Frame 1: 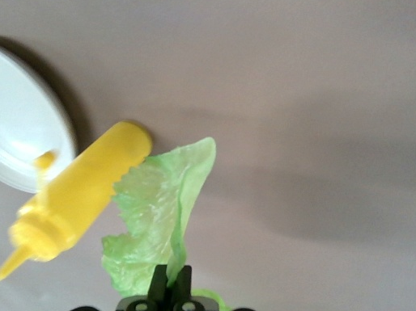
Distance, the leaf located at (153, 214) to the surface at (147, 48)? Just about 153 millimeters.
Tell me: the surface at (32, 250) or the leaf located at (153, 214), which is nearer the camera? the leaf located at (153, 214)
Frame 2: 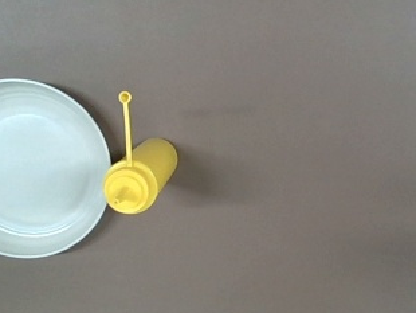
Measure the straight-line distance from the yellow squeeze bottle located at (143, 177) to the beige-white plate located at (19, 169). Around 223 millimeters, point to point.
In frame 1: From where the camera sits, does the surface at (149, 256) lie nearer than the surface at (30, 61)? yes
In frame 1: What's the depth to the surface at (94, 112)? 313 millimeters.
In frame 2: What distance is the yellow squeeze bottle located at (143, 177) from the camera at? About 436 millimeters.
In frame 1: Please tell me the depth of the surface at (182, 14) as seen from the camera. The camera is 235 millimeters from the surface at (182, 14).
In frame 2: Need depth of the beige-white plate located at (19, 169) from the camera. 596 millimeters, roughly.
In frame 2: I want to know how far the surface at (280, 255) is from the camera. Its depth is about 594 millimeters.
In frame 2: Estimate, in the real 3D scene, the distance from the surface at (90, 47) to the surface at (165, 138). Best guess: 127 millimeters.
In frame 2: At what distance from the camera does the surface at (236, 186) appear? 583 millimeters.
